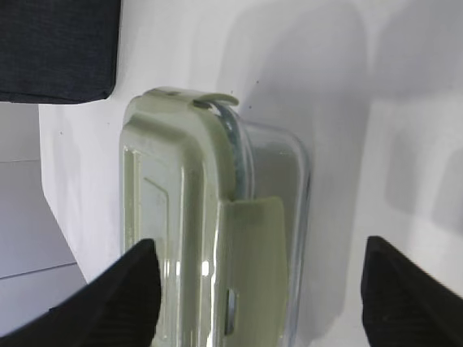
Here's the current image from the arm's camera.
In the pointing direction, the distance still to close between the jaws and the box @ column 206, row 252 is 0.8 inches.
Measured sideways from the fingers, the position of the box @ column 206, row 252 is 0.7 inches to the left.
